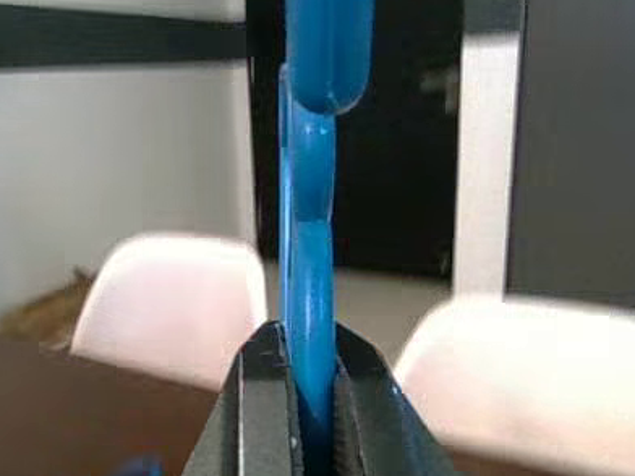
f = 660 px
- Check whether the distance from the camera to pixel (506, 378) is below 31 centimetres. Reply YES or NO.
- NO
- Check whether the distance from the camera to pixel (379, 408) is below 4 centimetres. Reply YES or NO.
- NO
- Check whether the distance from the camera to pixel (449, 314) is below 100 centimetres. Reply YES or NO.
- YES
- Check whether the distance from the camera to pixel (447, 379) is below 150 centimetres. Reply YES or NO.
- YES
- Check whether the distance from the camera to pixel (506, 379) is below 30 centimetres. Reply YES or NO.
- NO
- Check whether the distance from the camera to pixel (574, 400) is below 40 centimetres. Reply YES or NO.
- NO
